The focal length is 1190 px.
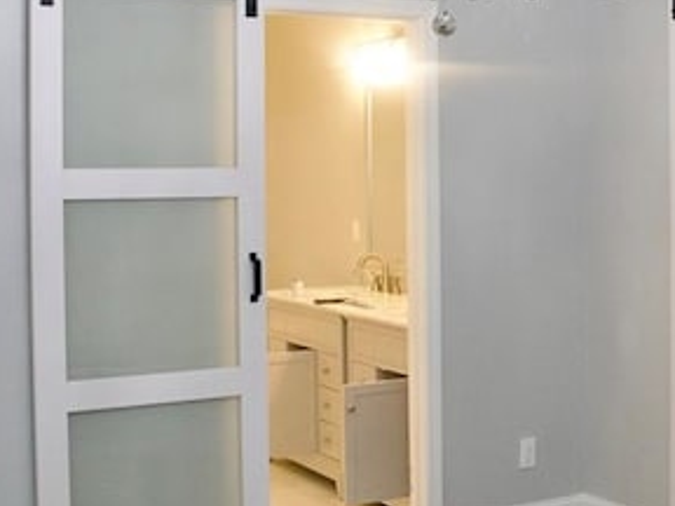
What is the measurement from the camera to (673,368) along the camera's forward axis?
4.10m

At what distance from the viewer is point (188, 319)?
4.00 meters

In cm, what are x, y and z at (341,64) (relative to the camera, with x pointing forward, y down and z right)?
(623, -98, 2)

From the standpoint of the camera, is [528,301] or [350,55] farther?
[350,55]

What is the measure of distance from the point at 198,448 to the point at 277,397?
1.64 metres

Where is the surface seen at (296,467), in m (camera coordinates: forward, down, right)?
(6.13, 1.07, -0.20)

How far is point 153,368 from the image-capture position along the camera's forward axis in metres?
3.96

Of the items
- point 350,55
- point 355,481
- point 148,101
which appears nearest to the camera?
point 148,101

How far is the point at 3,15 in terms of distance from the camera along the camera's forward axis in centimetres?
374

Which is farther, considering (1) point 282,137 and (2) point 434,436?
(1) point 282,137

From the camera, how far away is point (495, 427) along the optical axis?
4494mm

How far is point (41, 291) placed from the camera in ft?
12.4

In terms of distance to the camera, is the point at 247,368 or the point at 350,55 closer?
the point at 247,368

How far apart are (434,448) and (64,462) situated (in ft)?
4.28

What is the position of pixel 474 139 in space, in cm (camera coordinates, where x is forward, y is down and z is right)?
(439, -42, 51)

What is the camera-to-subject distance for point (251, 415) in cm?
405

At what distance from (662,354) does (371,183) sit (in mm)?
2166

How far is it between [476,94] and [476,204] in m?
0.41

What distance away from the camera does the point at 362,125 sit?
607 cm

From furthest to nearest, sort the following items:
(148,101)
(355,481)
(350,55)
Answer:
(350,55), (355,481), (148,101)

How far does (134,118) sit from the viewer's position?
12.8 ft

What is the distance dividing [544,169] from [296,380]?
5.86 feet

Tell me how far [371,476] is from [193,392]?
122 cm
